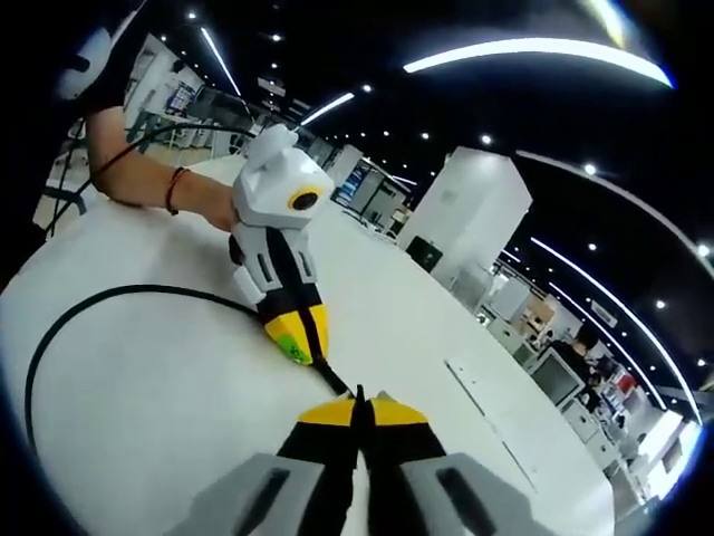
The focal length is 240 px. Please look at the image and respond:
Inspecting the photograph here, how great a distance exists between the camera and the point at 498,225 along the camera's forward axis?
2.669 meters

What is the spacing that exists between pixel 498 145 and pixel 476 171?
0.573 meters

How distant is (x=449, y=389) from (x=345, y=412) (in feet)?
0.862

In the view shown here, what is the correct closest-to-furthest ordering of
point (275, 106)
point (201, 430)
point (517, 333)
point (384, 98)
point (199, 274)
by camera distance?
point (201, 430), point (199, 274), point (517, 333), point (384, 98), point (275, 106)

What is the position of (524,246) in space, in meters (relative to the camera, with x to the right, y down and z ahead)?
(3.936, -0.916, 4.598)

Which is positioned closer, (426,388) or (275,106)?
(426,388)

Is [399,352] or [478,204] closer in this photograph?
[399,352]

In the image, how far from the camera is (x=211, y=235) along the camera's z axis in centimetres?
27.2

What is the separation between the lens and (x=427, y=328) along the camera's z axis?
457mm

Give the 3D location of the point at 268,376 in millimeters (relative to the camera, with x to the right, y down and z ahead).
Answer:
(-69, 69, 156)

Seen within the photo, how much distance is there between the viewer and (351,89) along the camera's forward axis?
3138 mm

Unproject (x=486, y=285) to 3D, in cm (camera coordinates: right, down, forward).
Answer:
(130.8, 0.9, 219.3)

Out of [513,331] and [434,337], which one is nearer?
[434,337]

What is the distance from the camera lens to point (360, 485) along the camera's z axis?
113mm

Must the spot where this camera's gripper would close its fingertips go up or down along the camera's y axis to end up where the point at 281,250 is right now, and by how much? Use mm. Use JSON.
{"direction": "up", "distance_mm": 85}

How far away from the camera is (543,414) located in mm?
406

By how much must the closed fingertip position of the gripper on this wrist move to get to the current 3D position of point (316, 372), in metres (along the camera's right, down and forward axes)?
(-0.050, 0.021, 0.063)

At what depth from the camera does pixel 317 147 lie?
5278 millimetres

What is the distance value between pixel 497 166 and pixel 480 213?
0.691 meters

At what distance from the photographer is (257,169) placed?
156mm

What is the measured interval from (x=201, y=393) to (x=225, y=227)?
0.182m

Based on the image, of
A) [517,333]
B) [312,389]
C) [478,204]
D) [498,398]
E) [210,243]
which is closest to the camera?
[312,389]

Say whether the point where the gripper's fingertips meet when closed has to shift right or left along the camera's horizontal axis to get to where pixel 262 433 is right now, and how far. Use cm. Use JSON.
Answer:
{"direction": "left", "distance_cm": 7.1}

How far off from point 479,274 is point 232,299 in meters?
2.542

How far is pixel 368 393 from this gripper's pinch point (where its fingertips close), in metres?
0.089

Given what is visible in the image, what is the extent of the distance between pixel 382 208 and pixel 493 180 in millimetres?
3712

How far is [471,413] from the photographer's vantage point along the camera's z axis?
10.31 inches
